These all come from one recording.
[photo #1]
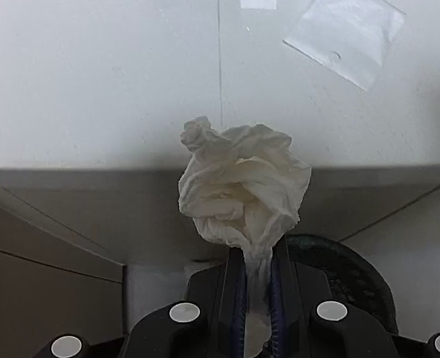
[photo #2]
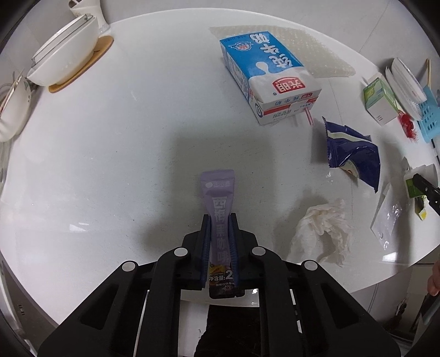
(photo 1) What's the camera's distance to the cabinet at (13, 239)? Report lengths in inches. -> 14.8 in.
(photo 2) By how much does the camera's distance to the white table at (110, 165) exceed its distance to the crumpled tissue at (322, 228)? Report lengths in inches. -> 1.4 in.
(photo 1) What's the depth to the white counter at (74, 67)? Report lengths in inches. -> 8.3 in.
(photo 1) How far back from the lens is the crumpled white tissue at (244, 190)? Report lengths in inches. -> 4.3 in.
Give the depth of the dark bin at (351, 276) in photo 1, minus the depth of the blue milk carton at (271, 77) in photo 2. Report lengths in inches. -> 15.8 in.
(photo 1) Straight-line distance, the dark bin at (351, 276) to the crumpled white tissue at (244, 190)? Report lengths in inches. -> 18.9 in.
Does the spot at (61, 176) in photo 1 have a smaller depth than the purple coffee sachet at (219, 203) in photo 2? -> No.
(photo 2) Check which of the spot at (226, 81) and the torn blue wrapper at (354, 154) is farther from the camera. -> The spot at (226, 81).
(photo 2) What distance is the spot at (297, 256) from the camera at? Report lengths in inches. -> 4.7 in.
